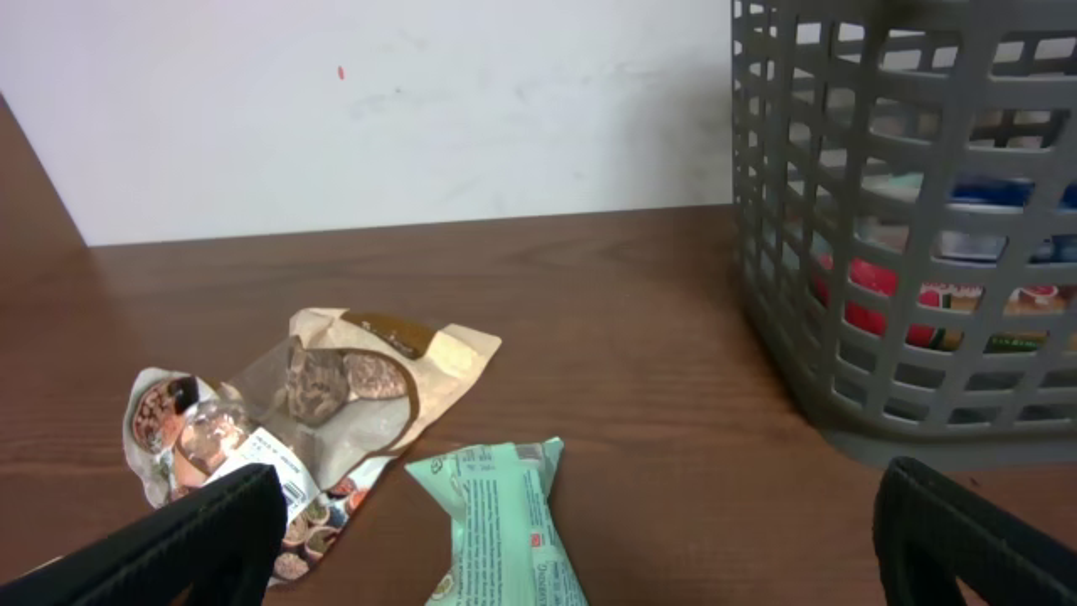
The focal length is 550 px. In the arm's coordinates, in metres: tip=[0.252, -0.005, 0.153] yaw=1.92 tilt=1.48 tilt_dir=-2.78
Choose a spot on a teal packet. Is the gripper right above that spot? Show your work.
Teal packet: at (504, 522)
Spot straight below the gripper: below the picture
Gap right in the picture ≈ -0.024 m
Gap up in the picture ≈ 0.088 m
Picture right, in the arm's axes = (cos(yaw), sin(yaw)) = (cos(1.92), sin(1.92)) = (-0.342, 0.940)
Picture up, in the arm's axes = (-sin(yaw), cos(yaw)) = (-0.940, -0.342)
Move = gap right × picture right + gap up × picture up = -0.024 × (-0.342, 0.940) + 0.088 × (-0.940, -0.342) = (-0.075, -0.053) m
Goal = tip + move = (0.252, -0.005) + (-0.075, -0.053) = (0.177, -0.058) m
Distance to move = √((-0.075)² + (-0.053)²) = 0.092 m
Lined up (within 0.02 m)? 0.092 ≥ 0.02, so no
